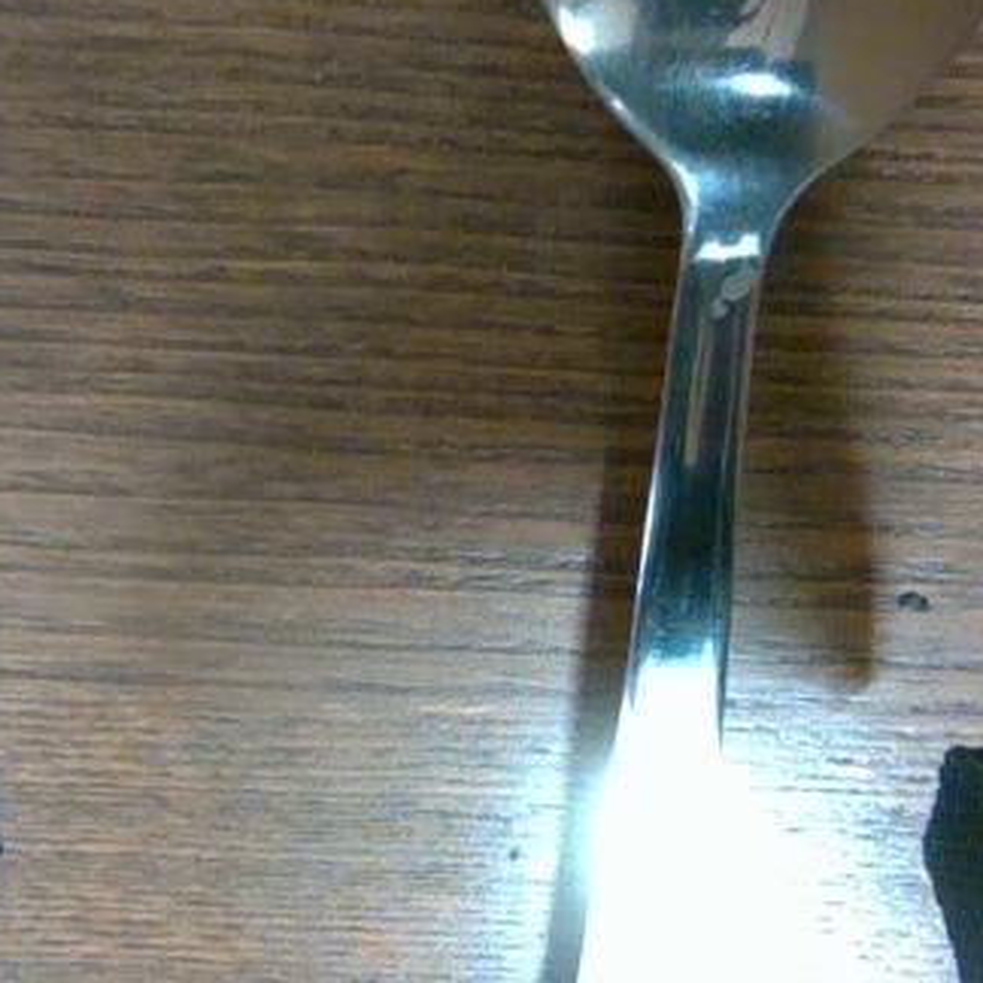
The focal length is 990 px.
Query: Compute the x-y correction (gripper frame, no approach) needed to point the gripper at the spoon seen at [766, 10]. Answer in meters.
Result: Right by 0.025 m, up by 0.069 m.
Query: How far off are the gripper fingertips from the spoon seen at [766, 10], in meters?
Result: 0.074 m.
